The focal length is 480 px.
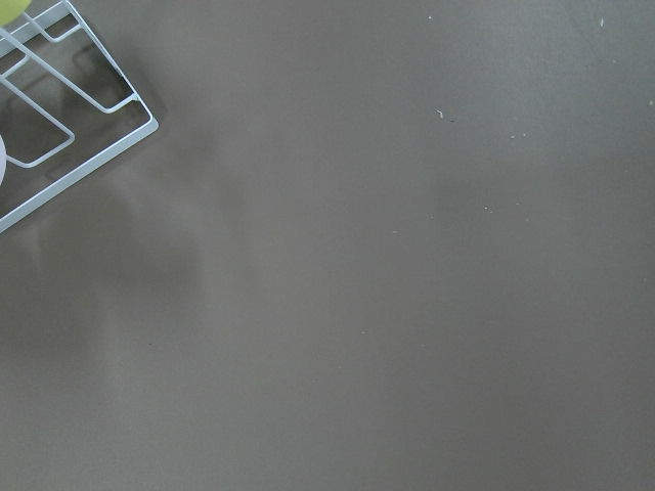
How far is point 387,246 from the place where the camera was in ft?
1.211

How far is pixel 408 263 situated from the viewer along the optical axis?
36.7 centimetres

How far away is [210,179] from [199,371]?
0.485 ft

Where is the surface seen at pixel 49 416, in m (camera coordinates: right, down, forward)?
(-0.202, 0.123, 0.345)

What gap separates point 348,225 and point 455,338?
118 millimetres

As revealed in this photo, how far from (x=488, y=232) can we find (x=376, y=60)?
0.169 meters

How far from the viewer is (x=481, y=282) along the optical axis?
0.365 meters

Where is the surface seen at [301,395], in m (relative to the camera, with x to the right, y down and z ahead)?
(-0.020, 0.108, 0.350)

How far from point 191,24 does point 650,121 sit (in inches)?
15.32

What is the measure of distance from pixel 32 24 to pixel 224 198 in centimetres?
19.5

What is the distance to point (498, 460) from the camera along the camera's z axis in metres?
0.344

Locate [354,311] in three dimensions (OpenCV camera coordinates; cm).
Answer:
(2.0, 4.8, 36.0)

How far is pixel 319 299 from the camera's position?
1.187 feet

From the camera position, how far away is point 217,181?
377 mm

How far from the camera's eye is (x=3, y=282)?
36.1 cm

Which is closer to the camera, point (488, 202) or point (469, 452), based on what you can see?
point (469, 452)

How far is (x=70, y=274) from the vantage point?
363mm

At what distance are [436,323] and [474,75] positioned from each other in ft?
0.681

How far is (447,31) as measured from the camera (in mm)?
402

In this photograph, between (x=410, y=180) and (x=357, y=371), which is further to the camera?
(x=410, y=180)
